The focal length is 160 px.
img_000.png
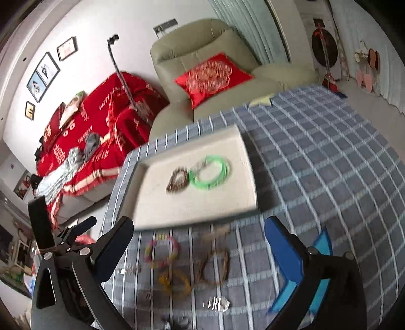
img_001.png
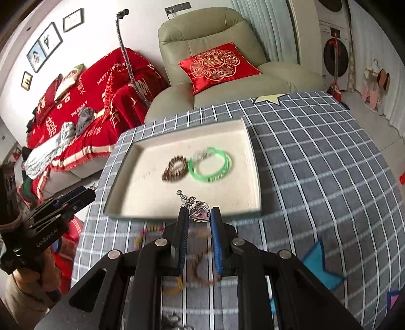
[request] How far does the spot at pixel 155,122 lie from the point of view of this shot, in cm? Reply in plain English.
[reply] Depth: 48.1 centimetres.
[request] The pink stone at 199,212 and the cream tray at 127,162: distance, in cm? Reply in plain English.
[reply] My estimate is 29.4 centimetres.
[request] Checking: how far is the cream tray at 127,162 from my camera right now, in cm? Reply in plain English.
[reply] Roughly 35.7 centimetres from the viewpoint.
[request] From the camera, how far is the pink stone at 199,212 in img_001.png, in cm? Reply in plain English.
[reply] The pink stone at 199,212 in img_001.png sits about 13.0 centimetres away.
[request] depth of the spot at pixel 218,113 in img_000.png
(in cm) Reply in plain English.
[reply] I'd estimate 46.3 centimetres.
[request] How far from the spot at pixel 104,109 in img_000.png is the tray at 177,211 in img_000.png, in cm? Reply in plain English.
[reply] Around 155.1 centimetres.
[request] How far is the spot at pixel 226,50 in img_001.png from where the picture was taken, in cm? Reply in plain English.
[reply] I'd estimate 76.4 centimetres.
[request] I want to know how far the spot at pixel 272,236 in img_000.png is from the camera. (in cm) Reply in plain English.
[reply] It's roughly 8.9 centimetres from the lens.
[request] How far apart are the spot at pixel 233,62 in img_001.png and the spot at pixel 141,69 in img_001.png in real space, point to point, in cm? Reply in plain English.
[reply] That's roughly 86.6 centimetres.
